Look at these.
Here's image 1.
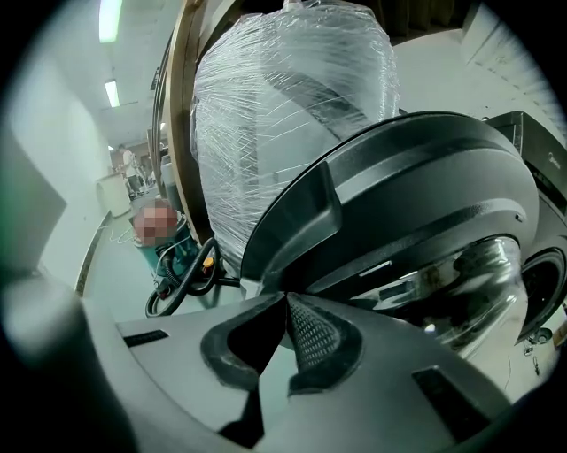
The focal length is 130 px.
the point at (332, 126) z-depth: 20.2 centimetres
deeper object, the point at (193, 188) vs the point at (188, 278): the point at (193, 188)
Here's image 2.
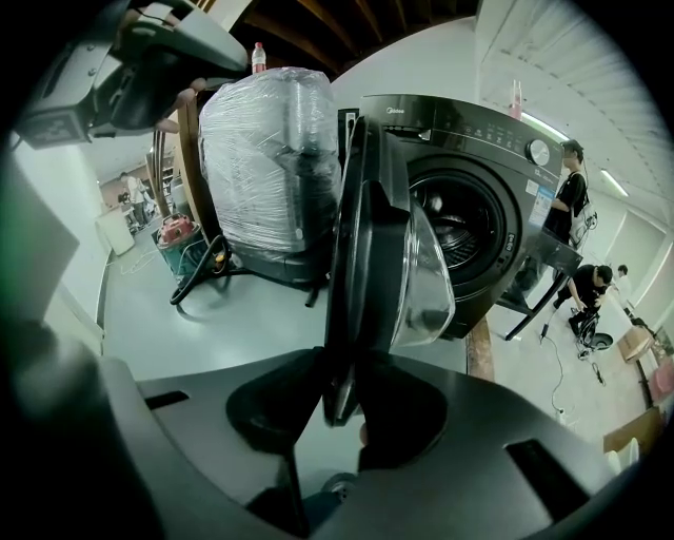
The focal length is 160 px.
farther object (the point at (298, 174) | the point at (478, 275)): the point at (298, 174)
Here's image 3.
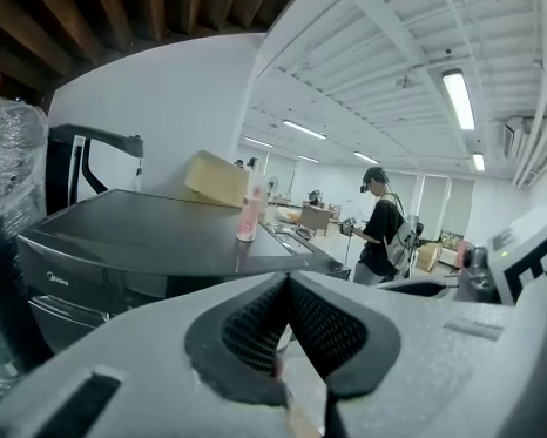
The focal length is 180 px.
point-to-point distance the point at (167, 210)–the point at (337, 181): 561.1 centimetres
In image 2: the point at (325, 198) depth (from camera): 79.2 centimetres
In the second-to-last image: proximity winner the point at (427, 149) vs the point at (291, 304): the point at (427, 149)
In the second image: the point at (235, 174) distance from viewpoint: 58.8 centimetres
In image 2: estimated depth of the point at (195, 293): 83.9 centimetres
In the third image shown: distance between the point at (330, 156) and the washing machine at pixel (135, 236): 558.4 centimetres
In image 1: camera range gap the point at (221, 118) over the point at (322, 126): 7.4 centimetres
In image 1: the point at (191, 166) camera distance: 70.0 centimetres
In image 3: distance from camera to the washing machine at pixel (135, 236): 33.3 centimetres
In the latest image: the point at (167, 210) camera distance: 55.3 centimetres
